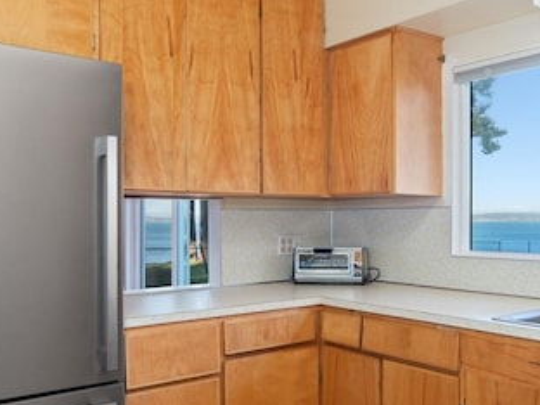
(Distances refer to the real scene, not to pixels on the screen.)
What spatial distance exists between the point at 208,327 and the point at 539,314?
4.05 feet

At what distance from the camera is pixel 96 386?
183 centimetres

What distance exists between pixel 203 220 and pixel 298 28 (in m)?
1.08

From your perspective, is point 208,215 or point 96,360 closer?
point 96,360

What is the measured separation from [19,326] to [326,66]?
6.47 feet

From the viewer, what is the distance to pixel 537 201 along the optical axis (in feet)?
8.36

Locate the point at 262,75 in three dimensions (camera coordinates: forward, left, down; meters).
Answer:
(2.76, 0.03, -0.60)

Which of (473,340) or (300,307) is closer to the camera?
(473,340)

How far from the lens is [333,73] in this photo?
297 cm

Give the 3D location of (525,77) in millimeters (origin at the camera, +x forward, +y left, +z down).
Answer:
(2622, -1174, -573)

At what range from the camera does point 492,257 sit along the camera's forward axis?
2.59m

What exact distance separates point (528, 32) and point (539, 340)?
1402 millimetres

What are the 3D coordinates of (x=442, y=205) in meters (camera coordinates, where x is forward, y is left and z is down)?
(2.82, -0.86, 0.02)

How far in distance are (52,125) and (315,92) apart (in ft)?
4.92

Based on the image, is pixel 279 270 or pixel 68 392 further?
pixel 279 270

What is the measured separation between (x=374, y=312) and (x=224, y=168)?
93 cm

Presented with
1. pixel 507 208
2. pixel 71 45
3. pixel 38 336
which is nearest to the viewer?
pixel 38 336

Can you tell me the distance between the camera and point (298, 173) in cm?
285

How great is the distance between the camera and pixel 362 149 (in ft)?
9.11

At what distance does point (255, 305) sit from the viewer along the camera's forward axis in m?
2.35

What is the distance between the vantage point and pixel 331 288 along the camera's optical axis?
2.85m

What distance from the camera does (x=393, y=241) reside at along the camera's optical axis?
10.0 feet

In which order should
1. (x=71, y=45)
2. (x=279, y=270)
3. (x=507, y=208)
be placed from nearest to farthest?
(x=71, y=45)
(x=507, y=208)
(x=279, y=270)
